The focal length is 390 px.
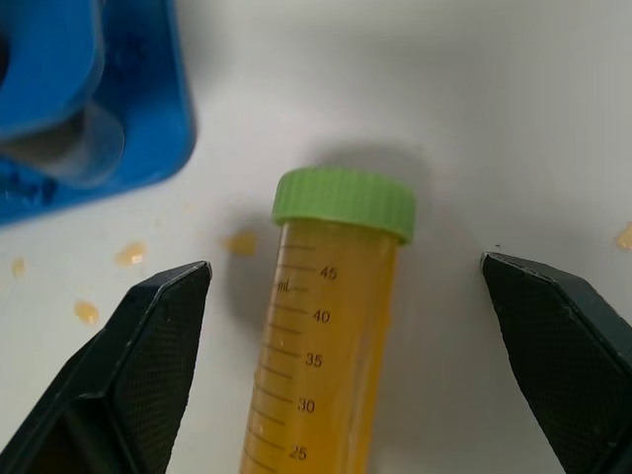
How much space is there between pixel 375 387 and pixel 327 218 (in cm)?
4.1

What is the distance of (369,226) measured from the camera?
0.289ft

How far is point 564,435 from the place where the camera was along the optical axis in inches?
2.73

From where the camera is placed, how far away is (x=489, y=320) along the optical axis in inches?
3.92

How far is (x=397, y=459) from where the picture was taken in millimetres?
96

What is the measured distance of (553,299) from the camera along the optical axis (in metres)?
0.072

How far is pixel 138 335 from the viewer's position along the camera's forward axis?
0.064m

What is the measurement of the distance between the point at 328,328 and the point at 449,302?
0.118 ft

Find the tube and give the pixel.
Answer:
(330, 326)

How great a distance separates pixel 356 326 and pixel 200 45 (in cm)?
11.0

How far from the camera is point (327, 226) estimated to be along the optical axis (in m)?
0.090

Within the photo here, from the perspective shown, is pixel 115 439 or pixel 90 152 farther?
pixel 90 152

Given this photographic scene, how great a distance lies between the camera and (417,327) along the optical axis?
102 mm

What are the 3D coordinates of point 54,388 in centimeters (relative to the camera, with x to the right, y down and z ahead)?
(-3.9, 2.3, 5.8)

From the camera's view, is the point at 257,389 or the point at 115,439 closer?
the point at 115,439

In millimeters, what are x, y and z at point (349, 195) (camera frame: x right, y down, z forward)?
(9, -9, 89)

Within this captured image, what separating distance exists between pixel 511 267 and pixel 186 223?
0.096 metres

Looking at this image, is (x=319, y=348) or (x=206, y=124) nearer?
(x=319, y=348)
